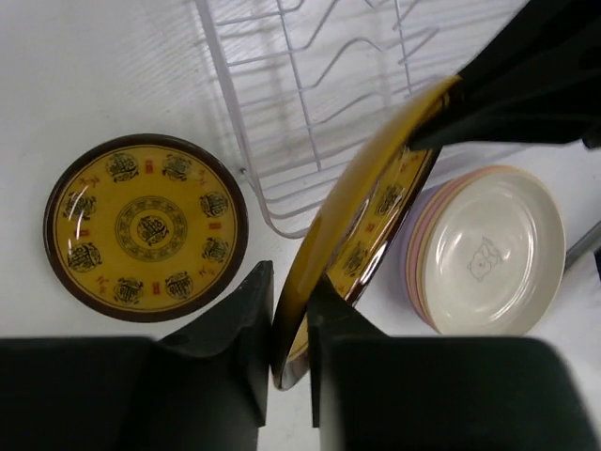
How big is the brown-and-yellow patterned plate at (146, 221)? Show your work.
True size ≈ 15.2 cm
Edge pixels: (145, 134), (145, 321)
Size in the image = 321 − 134 = 187 px
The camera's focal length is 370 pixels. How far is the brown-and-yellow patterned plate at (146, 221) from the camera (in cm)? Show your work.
Distance = focal length × true size / size in the image = 370 × 15.2 / 187 = 30.1 cm
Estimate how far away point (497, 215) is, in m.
0.422
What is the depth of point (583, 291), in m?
0.557
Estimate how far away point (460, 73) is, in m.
0.165
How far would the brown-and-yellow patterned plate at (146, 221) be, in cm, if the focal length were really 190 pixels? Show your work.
Distance = focal length × true size / size in the image = 190 × 15.2 / 187 = 15.4 cm
